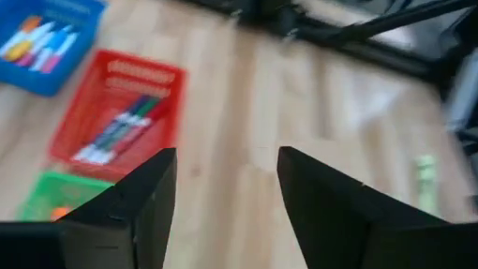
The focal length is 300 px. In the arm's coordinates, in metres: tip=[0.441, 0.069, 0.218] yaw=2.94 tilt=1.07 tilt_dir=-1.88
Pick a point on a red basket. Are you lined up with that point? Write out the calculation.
Red basket: pixel (118, 116)
Going straight down, the gripper lands: below the image
Offset right in the image ≈ -0.075 m
Offset up in the image ≈ 0.171 m
Image right, in the arm's axes = (cos(yaw), sin(yaw)) = (cos(2.94), sin(2.94)) = (-0.980, 0.200)
Image up, in the arm's axes = (-sin(yaw), cos(yaw)) = (-0.200, -0.980)
Move = offset right · image right + offset up · image up = -0.075 · (-0.980, 0.200) + 0.171 · (-0.200, -0.980) = (0.039, -0.183) m
Target = tip + move = (0.441, 0.069) + (0.039, -0.183) = (0.480, -0.114) m
Length of the move = √(0.039² + (-0.183)²) = 0.187 m
Lined up (within 0.02 m)? 0.187 ≥ 0.02, so no
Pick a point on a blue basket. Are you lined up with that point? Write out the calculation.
Blue basket: pixel (35, 32)
Going straight down, the gripper lands: below the image
Offset right in the image ≈ -0.205 m
Offset up in the image ≈ 0.287 m
Image right, in the arm's axes = (cos(yaw), sin(yaw)) = (cos(2.94), sin(2.94)) = (-0.980, 0.200)
Image up, in the arm's axes = (-sin(yaw), cos(yaw)) = (-0.200, -0.980)
Move = offset right · image right + offset up · image up = -0.205 · (-0.980, 0.200) + 0.287 · (-0.200, -0.980) = (0.143, -0.322) m
Target = tip + move = (0.441, 0.069) + (0.143, -0.322) = (0.584, -0.253) m
Length of the move = √(0.143² + (-0.322)²) = 0.352 m
Lined up (within 0.02 m)? 0.352 ≥ 0.02, so no
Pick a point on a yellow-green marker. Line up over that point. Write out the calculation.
Yellow-green marker: pixel (425, 178)
Going straight down, the gripper lands: below the image
Offset right in the image ≈ 0.352 m
Offset up in the image ≈ 0.143 m
Image right, in the arm's axes = (cos(yaw), sin(yaw)) = (cos(2.94), sin(2.94)) = (-0.980, 0.200)
Image up, in the arm's axes = (-sin(yaw), cos(yaw)) = (-0.200, -0.980)
Move = offset right · image right + offset up · image up = 0.352 · (-0.980, 0.200) + 0.143 · (-0.200, -0.980) = (-0.374, -0.070) m
Target = tip + move = (0.441, 0.069) + (-0.374, -0.070) = (0.067, -0.001) m
Length of the move = √((-0.374)² + (-0.070)²) = 0.380 m
Lined up before moving (within 0.02 m)? 0.380 ≥ 0.02, so no
